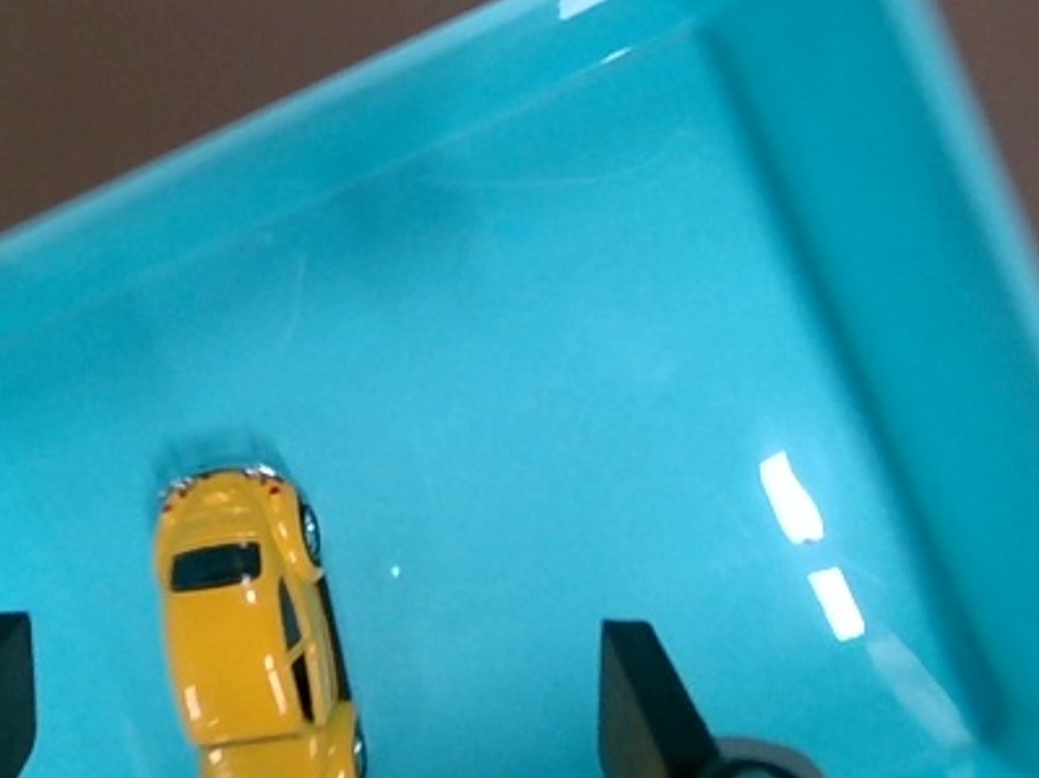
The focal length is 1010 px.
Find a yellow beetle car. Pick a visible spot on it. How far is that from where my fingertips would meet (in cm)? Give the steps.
Where the fingertips would meet: pixel (325, 646), depth ≈ 16.4 cm
Yellow beetle car: pixel (261, 680), depth ≈ 27.1 cm
Forward = object depth - fingertip depth = 27.1 - 16.4 = 10.7 cm
Right of the fingertips ≈ -2.4 cm
Down from the fingertips ≈ 4.8 cm
Total distance = √(forward² + right² + down²) = √(10.7² + (-2.4)² + 4.8²) = 12.0 cm
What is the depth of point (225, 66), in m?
0.291
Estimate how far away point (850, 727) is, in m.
0.282
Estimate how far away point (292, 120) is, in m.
0.244
